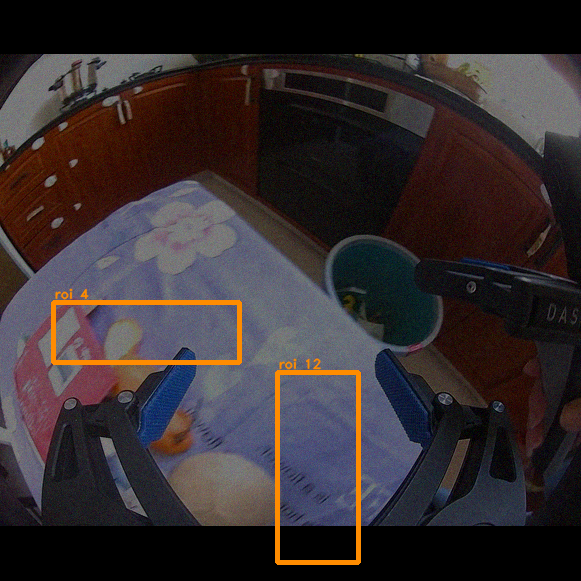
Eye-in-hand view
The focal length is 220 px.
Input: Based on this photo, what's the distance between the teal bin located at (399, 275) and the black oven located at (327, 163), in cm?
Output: 41.9 centimeters
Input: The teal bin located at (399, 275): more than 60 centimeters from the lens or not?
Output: No
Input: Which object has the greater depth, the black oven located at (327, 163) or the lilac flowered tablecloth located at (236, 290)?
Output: The black oven
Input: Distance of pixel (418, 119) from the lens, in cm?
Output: 31.9 centimeters
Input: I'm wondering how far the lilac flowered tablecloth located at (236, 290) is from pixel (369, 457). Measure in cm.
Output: 23.3 centimeters
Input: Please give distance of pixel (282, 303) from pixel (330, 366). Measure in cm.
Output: 8.7 centimeters
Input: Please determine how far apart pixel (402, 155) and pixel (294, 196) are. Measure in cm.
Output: 47.4 centimeters
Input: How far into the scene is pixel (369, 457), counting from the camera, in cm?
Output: 16.0 centimeters
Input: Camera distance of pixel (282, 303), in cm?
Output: 25.0 centimeters
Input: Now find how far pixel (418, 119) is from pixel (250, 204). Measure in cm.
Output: 90.5 centimeters
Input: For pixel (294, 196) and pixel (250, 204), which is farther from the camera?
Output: Pixel (250, 204)
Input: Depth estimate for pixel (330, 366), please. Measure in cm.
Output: 21.3 centimeters
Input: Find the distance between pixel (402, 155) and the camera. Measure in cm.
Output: 41.4 centimeters
